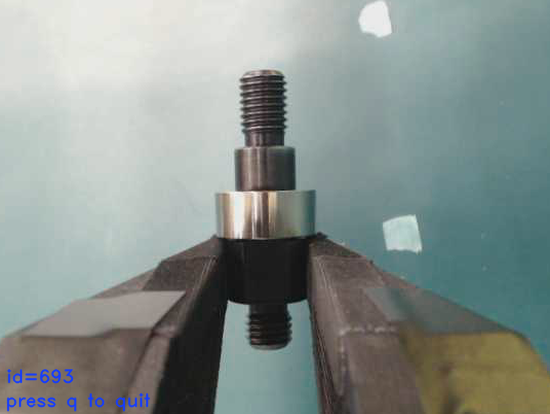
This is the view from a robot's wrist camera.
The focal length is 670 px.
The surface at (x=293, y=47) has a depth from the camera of 25.8 centimetres.
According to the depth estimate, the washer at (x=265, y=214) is 15.1 centimetres from the camera.
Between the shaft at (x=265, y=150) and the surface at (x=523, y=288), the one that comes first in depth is the shaft at (x=265, y=150).
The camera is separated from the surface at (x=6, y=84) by 27.0 centimetres.
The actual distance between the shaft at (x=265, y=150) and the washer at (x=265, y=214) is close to 1.5 centimetres.
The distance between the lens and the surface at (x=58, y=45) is 27.4 centimetres.
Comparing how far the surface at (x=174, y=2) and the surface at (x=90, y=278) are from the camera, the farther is the surface at (x=174, y=2).
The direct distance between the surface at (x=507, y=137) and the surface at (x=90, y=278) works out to 15.2 centimetres.
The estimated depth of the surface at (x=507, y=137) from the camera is 23.1 centimetres.
